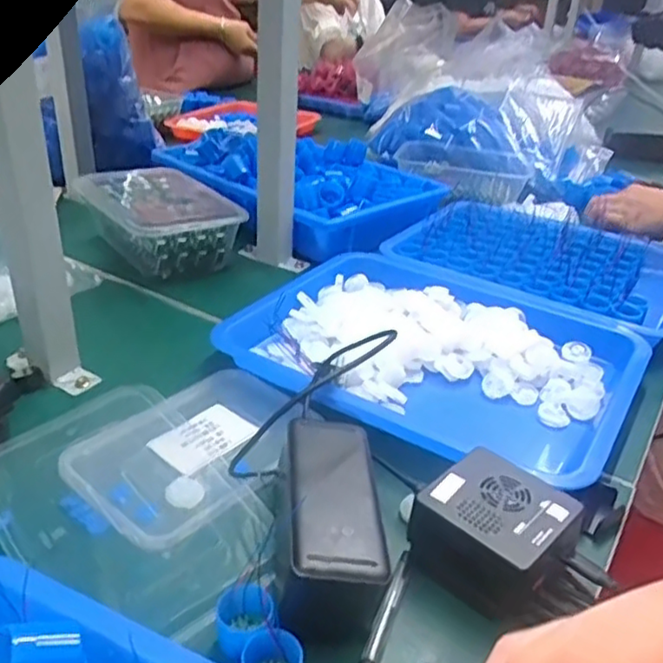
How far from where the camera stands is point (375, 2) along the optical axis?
2.155 meters

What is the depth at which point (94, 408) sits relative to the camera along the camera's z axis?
48.2 centimetres

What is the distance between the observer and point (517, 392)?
561 mm

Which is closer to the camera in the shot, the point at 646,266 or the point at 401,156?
the point at 646,266

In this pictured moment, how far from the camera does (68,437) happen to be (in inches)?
18.44

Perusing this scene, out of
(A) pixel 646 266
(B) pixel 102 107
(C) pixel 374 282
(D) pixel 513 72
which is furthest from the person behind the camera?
(D) pixel 513 72

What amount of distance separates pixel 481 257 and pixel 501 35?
70.5 centimetres

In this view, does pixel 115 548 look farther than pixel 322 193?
No

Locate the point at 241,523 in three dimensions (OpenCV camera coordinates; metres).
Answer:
(-0.057, 0.121, 0.417)

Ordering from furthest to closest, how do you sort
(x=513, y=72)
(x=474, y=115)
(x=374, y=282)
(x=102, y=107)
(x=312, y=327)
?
(x=513, y=72), (x=474, y=115), (x=102, y=107), (x=374, y=282), (x=312, y=327)

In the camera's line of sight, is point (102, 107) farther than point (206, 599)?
Yes

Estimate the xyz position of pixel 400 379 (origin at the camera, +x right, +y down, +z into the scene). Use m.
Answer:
(0.059, 0.041, 0.565)

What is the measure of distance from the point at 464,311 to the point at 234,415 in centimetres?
26.2

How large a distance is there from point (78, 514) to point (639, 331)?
50.0 centimetres

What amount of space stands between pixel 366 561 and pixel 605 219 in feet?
2.235

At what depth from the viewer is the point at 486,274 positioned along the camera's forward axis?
0.718m

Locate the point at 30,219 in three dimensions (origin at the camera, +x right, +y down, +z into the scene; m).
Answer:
(-0.219, -0.081, 0.480)

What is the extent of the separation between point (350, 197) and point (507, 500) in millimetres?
498

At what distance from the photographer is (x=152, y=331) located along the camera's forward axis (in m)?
0.649

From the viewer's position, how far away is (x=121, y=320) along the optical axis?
66.8 cm

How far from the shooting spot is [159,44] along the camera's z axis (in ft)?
5.088

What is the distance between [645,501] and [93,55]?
37.50 inches

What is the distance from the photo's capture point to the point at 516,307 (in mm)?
655
